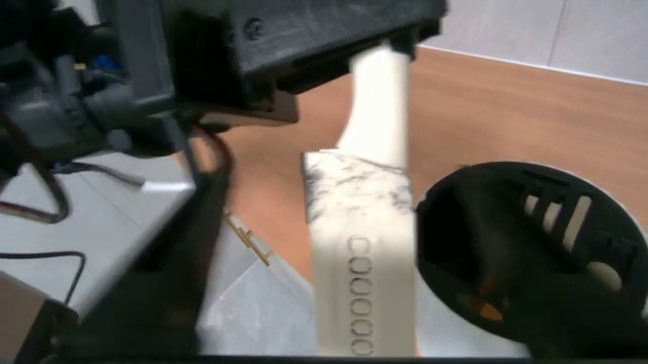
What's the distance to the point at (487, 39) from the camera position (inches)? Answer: Somewhere near 25.7 in.
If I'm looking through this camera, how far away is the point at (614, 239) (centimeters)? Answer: About 21.3 cm from the camera.
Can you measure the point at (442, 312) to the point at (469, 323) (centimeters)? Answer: I get 1.7 cm.
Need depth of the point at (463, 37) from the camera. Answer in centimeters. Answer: The depth is 68.6 cm.
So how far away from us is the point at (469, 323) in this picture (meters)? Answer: Its depth is about 0.209 m.
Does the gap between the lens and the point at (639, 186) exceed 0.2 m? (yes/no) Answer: Yes.
